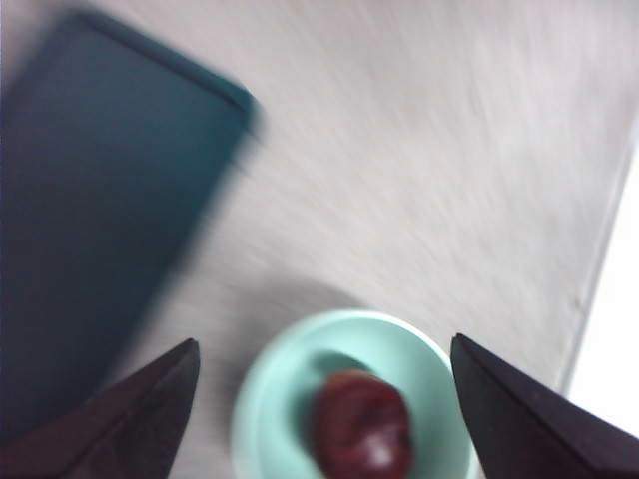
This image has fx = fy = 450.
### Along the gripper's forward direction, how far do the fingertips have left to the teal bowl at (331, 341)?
~0.126 meters.

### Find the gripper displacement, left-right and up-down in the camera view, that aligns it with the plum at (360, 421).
Right 0.016 meters, down 0.092 meters.

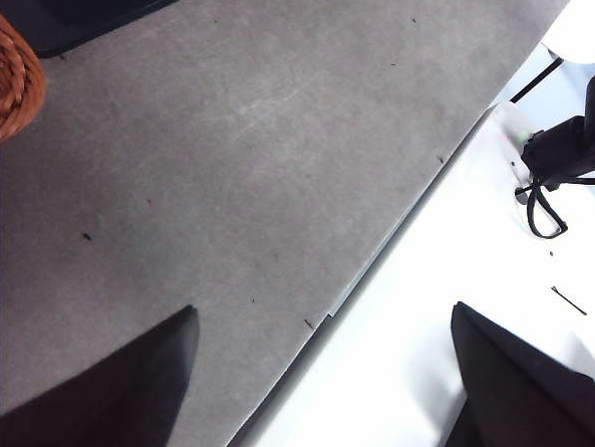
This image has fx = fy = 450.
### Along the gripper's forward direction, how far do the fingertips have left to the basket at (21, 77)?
~0.128 meters.

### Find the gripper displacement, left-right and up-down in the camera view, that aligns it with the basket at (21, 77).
Left 0.151 meters, up 0.052 meters.

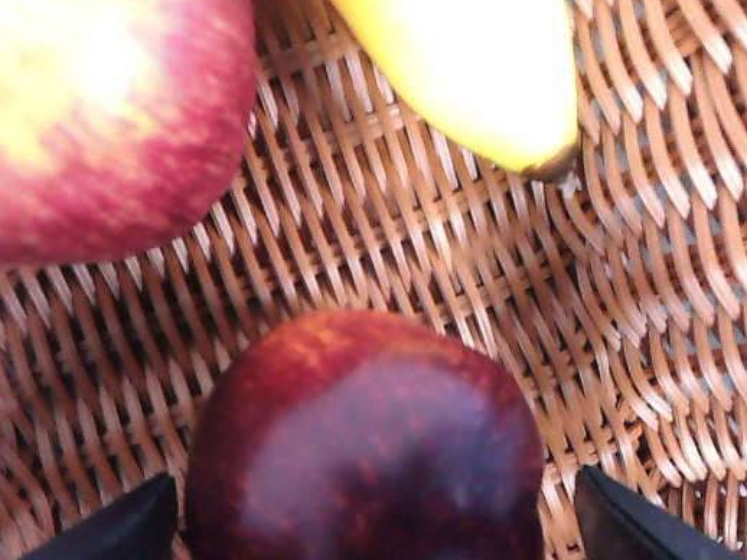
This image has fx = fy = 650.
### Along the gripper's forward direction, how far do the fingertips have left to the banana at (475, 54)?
~0.020 meters.

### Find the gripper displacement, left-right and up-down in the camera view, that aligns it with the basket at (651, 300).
Right 0.057 meters, up 0.028 meters.

